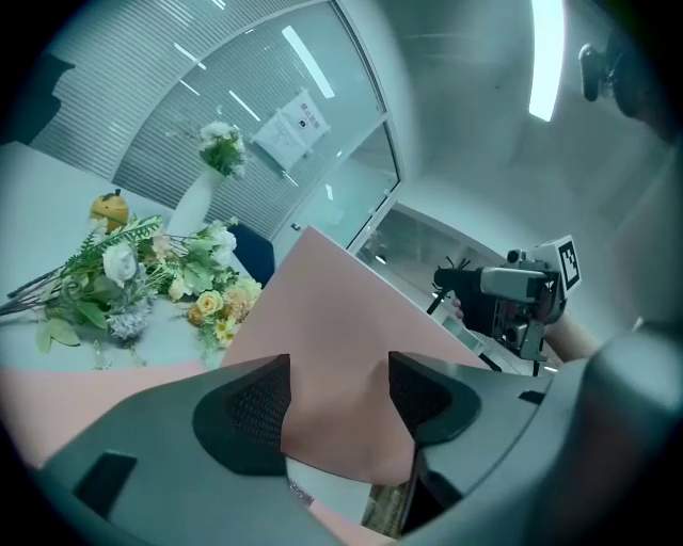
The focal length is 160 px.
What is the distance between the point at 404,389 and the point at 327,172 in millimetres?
1414

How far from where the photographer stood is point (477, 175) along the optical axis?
1596 millimetres

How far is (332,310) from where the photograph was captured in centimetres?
10.0

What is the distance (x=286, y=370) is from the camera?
8.1 centimetres

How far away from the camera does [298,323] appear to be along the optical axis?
0.098 metres

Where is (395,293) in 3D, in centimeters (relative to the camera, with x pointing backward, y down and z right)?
(-10.2, 1.2, 3.7)

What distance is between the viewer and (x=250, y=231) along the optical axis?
33.86 inches

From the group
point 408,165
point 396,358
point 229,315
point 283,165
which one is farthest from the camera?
point 408,165

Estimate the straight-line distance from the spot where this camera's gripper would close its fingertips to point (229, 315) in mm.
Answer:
250

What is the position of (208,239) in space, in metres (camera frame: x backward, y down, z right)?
(-0.246, -0.068, -0.240)

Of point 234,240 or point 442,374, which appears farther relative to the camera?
point 234,240

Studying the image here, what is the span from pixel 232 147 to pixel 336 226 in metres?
1.735

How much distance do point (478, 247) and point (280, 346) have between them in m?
2.250

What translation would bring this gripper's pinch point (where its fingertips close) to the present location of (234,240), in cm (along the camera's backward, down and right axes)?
(-16.8, -12.3, -21.2)

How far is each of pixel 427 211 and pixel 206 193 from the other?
7.189ft

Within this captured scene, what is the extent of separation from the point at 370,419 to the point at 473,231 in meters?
2.197

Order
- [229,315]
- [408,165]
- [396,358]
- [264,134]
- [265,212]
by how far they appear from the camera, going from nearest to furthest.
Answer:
[396,358] < [229,315] < [264,134] < [265,212] < [408,165]

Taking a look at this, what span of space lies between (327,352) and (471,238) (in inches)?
85.03

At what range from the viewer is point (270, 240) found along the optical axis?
120.1 centimetres

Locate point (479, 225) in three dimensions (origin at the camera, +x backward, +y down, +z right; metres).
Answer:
(-1.504, -0.598, 1.655)

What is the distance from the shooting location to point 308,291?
10.2cm

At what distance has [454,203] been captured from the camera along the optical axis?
169.8 centimetres

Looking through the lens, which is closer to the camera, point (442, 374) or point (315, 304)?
point (442, 374)

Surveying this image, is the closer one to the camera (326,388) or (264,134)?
(326,388)

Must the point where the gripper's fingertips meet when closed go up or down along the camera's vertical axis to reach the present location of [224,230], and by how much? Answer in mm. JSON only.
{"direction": "up", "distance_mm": 141}

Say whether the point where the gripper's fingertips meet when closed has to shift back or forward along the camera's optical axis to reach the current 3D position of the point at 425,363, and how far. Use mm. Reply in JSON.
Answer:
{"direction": "back", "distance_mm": 45}

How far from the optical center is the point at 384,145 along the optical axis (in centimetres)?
148.8
